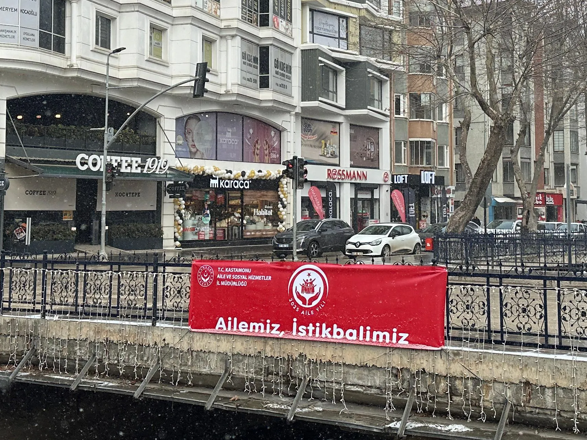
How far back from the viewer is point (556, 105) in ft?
108

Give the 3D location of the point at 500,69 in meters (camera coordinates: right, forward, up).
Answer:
(6.86, 27.94, 5.01)

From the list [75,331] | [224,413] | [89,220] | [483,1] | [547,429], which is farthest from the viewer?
[89,220]

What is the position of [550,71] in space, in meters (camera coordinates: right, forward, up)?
(8.39, 27.45, 4.84)

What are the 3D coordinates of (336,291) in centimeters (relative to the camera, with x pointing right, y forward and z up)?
(55, 1101, -88)

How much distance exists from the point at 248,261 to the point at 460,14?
15577 millimetres

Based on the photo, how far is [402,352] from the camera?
10620 mm

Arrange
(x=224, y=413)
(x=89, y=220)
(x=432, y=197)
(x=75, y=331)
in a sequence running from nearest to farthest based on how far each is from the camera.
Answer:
(x=75, y=331), (x=224, y=413), (x=89, y=220), (x=432, y=197)

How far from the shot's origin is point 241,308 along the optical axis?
11818 mm

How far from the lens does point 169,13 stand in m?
38.4

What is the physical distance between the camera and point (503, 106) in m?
27.0

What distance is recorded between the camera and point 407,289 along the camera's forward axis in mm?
10553

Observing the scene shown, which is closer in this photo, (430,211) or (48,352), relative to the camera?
(48,352)

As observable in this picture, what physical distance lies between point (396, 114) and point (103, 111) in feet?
89.7

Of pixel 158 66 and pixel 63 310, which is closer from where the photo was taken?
pixel 63 310

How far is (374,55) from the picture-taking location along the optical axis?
124ft

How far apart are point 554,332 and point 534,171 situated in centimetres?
2756

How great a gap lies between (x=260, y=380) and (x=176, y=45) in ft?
96.6

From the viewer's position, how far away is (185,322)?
12.7 m

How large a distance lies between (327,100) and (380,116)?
6038 millimetres

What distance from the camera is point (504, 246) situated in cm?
2674

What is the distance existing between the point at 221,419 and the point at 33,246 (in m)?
17.4

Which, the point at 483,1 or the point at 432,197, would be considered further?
the point at 432,197
